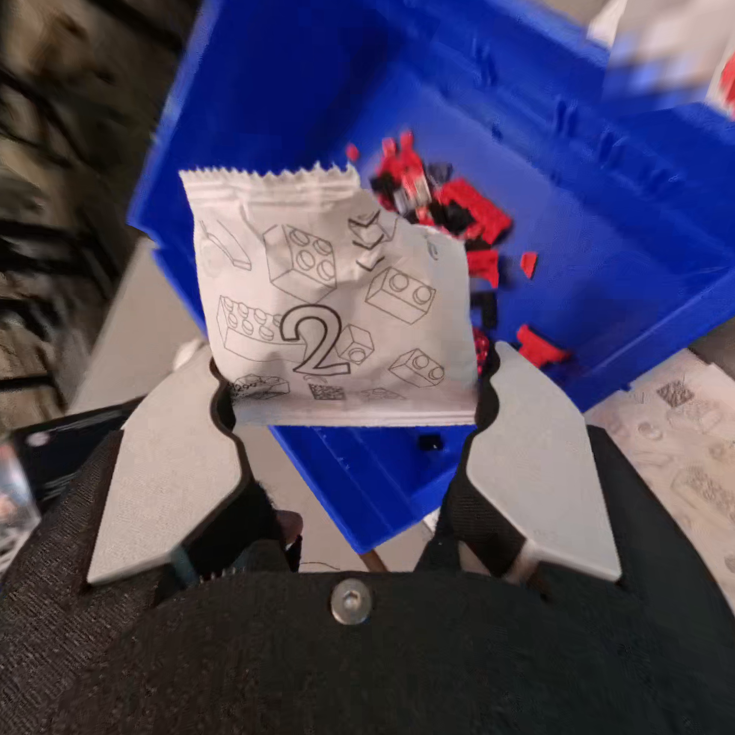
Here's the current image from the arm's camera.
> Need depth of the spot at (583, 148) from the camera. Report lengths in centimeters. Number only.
16
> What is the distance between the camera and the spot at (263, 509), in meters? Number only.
0.08
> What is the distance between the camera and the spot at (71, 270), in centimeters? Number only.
179
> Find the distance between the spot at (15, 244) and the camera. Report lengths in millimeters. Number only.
2083
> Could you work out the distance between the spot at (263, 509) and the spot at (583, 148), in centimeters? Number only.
19
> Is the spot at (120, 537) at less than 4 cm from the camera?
No.
